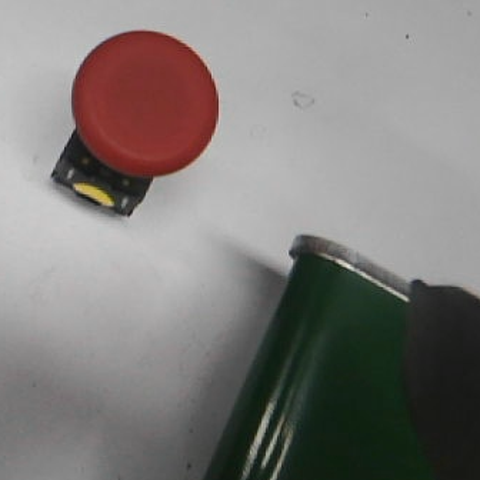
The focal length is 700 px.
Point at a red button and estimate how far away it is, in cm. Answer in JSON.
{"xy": [146, 93], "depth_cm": 18.1}
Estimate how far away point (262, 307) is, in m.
0.255
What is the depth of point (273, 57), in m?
0.276
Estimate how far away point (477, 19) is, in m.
0.304
